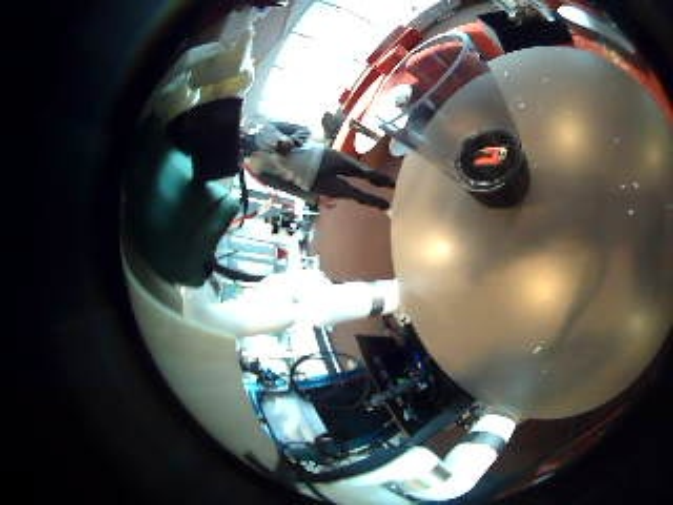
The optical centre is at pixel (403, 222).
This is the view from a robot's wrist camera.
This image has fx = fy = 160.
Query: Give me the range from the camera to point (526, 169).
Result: I'd say 20.2 centimeters.
